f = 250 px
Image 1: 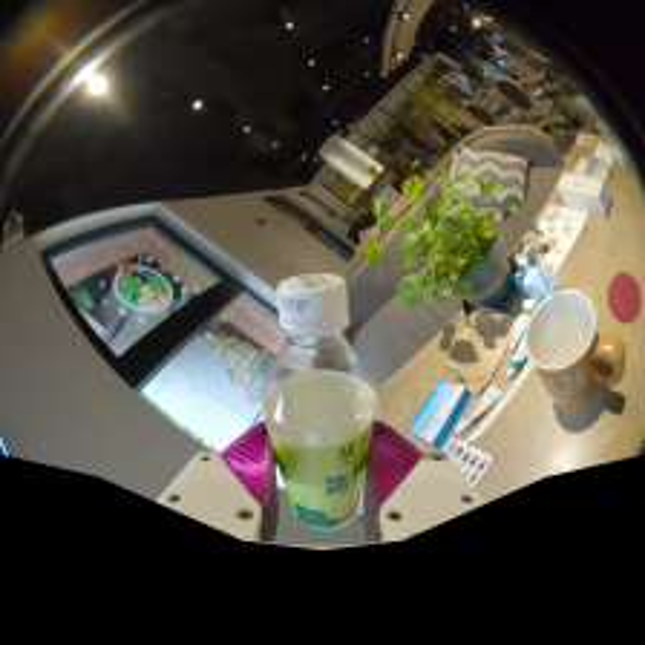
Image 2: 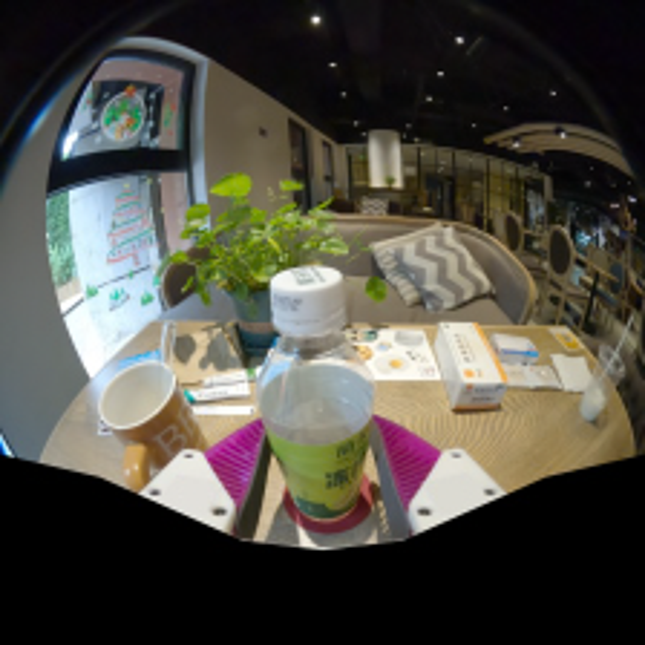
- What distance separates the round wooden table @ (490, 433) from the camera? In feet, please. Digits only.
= 0.8
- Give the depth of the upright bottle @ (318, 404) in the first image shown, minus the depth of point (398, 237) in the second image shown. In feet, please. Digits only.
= -3.8
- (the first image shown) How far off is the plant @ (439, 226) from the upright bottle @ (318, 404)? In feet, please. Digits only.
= 1.2
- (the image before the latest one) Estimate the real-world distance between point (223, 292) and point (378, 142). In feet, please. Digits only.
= 18.2
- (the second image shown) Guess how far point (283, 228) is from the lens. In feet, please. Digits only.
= 1.1
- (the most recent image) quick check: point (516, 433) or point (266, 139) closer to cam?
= point (516, 433)
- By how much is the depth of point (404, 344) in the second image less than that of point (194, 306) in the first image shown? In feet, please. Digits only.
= 2.8
